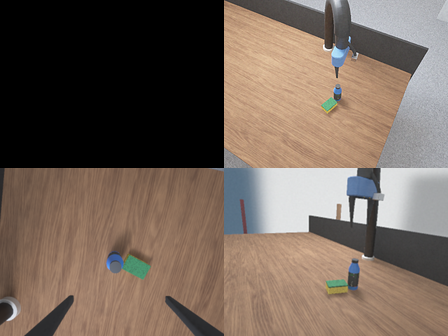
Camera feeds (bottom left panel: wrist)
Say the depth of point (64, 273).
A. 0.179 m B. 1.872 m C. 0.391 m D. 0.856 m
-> C
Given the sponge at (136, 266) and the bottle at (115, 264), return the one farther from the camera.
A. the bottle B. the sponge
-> B
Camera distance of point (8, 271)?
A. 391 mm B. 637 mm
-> A
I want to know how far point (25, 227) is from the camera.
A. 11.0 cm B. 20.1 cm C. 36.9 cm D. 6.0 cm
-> C
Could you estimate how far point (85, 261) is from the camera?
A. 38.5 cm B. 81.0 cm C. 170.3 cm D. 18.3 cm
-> A
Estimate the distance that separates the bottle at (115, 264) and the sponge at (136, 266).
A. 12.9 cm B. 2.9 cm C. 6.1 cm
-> A
